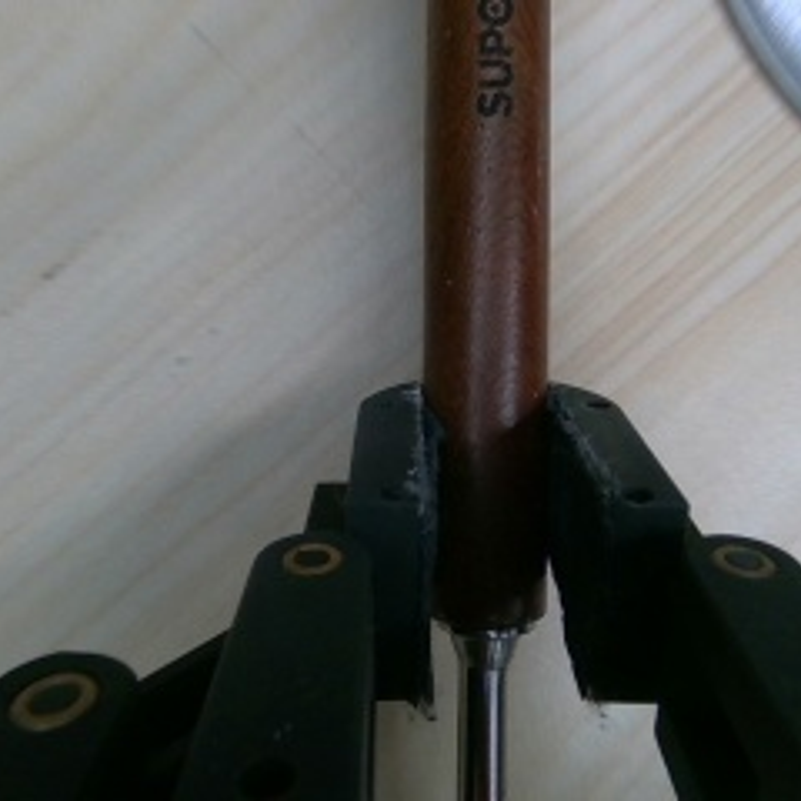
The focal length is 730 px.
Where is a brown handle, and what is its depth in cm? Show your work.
Position in the image: (485, 115)
Edges: (428, 314), (544, 315)
Size in pixels = √((544 - 428)² + (315 - 314)²) = 116 px
True size ≈ 1.5 cm
Depth = focal length × true size / size in pixels = 730 × 1.5 / 116 = 9.4 cm
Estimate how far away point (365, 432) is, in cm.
8.7
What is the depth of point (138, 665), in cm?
11.7
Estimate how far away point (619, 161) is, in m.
0.13
